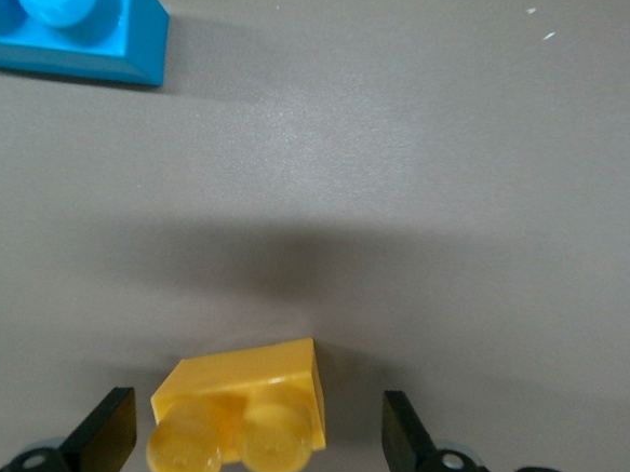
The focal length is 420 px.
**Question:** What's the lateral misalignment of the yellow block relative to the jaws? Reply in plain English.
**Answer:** Roughly 0.005 m left for the yellow block.

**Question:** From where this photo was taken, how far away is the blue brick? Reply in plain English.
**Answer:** It's 0.143 m away.

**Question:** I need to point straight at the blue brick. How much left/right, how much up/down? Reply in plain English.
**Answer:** Move 0.080 m left and 0.138 m up.

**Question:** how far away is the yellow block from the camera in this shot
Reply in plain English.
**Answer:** 0.154 m or so.

